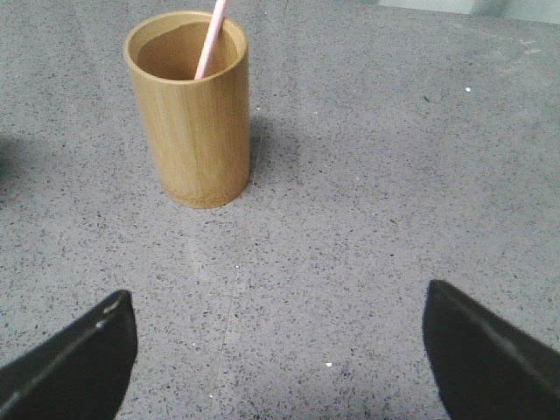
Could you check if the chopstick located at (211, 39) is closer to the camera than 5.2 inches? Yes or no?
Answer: no
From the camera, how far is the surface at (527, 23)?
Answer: 22.5 inches
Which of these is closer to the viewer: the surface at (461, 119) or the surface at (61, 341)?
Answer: the surface at (61, 341)
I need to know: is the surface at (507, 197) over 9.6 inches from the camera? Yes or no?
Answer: yes
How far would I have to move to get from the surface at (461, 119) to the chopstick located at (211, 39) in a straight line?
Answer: 11.0 inches
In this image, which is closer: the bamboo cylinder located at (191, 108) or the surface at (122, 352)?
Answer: the surface at (122, 352)
